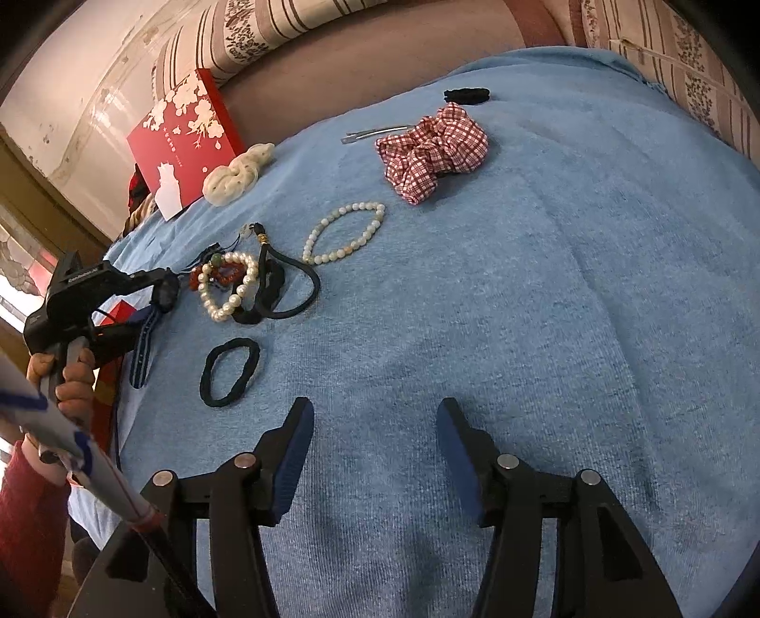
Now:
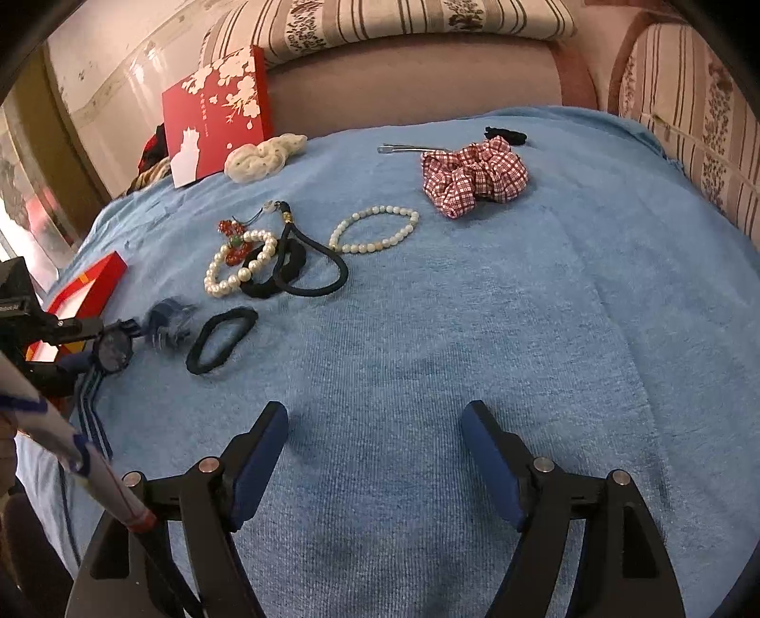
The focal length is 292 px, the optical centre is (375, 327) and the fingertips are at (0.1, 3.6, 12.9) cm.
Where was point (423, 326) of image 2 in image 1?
[393, 327]
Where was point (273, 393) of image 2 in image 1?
[270, 414]
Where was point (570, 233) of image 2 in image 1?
[541, 194]
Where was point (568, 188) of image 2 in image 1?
[535, 142]
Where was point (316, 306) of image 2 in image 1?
[297, 325]
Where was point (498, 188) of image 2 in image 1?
[457, 160]
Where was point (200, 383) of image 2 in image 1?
[214, 413]
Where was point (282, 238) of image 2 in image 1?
[260, 261]
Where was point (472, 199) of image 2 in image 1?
[431, 180]
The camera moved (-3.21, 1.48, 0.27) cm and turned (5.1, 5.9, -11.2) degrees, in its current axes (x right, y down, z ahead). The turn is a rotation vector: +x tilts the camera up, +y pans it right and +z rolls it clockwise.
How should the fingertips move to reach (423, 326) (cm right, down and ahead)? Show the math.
Same point in image 1: (393, 327)
Lens distortion: small
Corrected for the turn = (393, 327) rotated by (-5.1, -5.9, 11.2) degrees = (360, 353)
Parallax in x = 360 - 423 = -63 px
Pixels from centre = 360 - 375 = -15 px
Depth = (focal length * move right - pixels from centre * move ahead) / parallax = (292 * (-3.21) - (-15) * 0.27) / (-63) = (-937.32 - (-4.05)) / (-63) = -933.27 / (-63) = 14.8 cm
Right of the camera = (x - centre x) * depth / focal length = (423 - 375) * 14.8 / 292 = 2.4 cm
Down from the camera = (y - centre y) * depth / focal length = (326 - 327) * 14.8 / 292 = -0.1 cm
Offset = (right, down, depth) - fingertips = (2.4, -0.1, 14.8) - (0.1, 3.6, 12.9) = (2.3, -3.7, 1.9) cm
Would the fingertips close on that exact spot? no
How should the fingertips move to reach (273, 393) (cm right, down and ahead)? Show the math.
Same point in image 1: (270, 414)
Lens distortion: too large to triangulate
Depth ≈ 13.6 cm
Right of the camera ≈ -5.0 cm
Down from the camera ≈ 3.3 cm
Offset = (right, down, depth) - fingertips = (-5.0, 3.3, 13.6) - (0.1, 3.6, 12.9) = (-5.1, -0.3, 0.7) cm
Would the fingertips close on that exact spot? no
